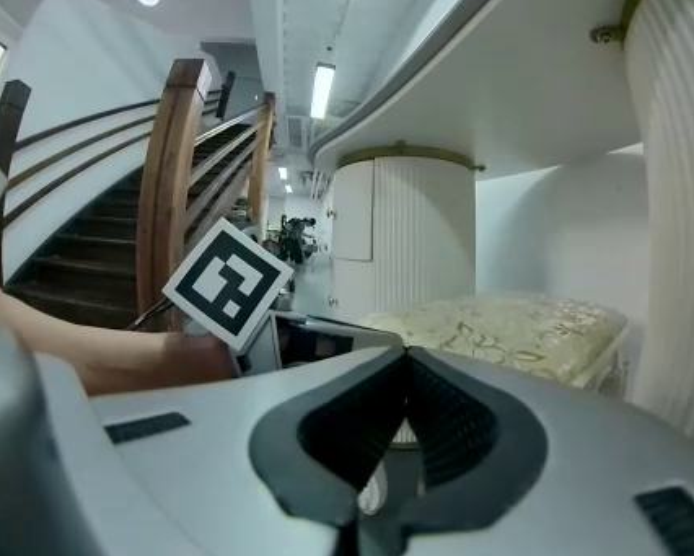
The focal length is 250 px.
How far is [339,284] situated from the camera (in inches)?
23.26

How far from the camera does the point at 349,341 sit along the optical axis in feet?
0.664

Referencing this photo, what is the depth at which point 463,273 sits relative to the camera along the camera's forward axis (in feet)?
1.695

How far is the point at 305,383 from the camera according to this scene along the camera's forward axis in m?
0.079

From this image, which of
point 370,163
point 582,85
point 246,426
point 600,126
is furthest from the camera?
point 370,163

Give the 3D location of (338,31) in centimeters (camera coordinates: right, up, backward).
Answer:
(-24.7, 234.6, -172.6)

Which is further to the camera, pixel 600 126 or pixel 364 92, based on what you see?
pixel 364 92

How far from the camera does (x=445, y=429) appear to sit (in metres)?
0.081

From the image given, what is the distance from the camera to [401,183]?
476 millimetres

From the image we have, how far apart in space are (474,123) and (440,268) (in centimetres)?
30.0

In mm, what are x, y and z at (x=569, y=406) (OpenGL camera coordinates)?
(58, -40, -50)

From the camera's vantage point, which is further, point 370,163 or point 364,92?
point 364,92

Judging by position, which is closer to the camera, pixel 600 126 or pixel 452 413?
pixel 452 413

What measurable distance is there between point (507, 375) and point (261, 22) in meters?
2.815

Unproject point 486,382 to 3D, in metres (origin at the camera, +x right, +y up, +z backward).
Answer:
(0.043, -0.036, -0.072)

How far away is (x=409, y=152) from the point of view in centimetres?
45.7

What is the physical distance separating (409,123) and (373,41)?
2.551 metres

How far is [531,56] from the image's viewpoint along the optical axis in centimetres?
14.7

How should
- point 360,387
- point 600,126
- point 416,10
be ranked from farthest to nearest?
point 416,10 → point 600,126 → point 360,387

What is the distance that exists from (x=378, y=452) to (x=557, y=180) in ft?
2.442

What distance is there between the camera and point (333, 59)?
2.165m

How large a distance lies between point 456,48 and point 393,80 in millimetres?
112

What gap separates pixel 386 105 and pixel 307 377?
37.9 centimetres
